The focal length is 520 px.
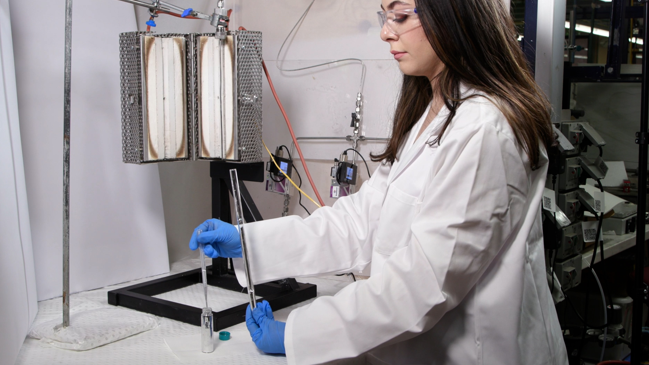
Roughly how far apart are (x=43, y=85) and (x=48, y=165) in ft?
0.69

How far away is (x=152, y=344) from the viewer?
3.64 feet

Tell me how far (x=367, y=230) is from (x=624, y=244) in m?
1.44

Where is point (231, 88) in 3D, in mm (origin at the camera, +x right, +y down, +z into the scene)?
(-247, -248, 1380)

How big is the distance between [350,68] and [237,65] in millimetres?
519

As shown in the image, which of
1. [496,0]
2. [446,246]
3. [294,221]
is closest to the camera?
[446,246]

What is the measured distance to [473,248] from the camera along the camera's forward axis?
2.83 ft

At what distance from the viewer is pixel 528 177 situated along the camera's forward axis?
947 mm

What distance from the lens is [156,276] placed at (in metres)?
1.61

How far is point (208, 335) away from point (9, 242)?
46 cm

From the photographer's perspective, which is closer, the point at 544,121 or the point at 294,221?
the point at 544,121

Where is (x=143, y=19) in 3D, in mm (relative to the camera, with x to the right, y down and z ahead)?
(-580, -520, 1671)

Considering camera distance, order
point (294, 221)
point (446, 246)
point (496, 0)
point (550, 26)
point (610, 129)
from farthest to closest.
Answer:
point (610, 129) > point (550, 26) > point (294, 221) > point (496, 0) > point (446, 246)

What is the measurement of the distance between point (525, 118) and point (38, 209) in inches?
46.7

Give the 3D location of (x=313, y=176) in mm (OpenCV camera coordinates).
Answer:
(-38, -21, 1876)

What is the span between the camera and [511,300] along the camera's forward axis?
0.92 m

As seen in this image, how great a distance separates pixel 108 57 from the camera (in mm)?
1512

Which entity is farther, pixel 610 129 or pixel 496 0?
pixel 610 129

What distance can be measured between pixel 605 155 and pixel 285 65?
2.18 meters

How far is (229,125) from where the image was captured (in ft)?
4.59

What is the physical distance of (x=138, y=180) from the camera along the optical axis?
1.57m

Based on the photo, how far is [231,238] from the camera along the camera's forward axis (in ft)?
3.93
